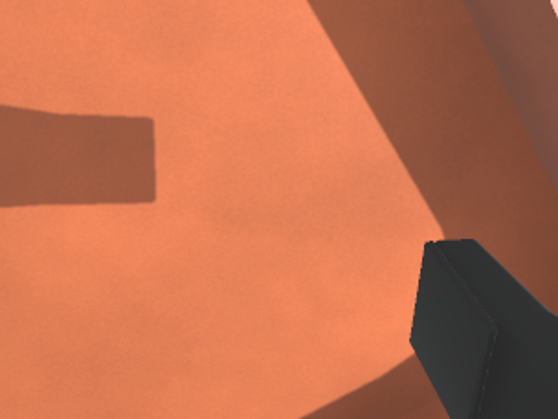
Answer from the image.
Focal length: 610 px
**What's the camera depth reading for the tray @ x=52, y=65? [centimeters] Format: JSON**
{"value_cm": 12.8}

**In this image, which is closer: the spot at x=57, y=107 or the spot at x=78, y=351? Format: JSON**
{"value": "spot at x=57, y=107"}

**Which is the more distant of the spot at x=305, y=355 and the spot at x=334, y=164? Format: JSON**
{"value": "spot at x=305, y=355"}

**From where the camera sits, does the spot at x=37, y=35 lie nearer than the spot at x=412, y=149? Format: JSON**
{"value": true}

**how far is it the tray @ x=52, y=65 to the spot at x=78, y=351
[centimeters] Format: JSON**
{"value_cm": 8.2}

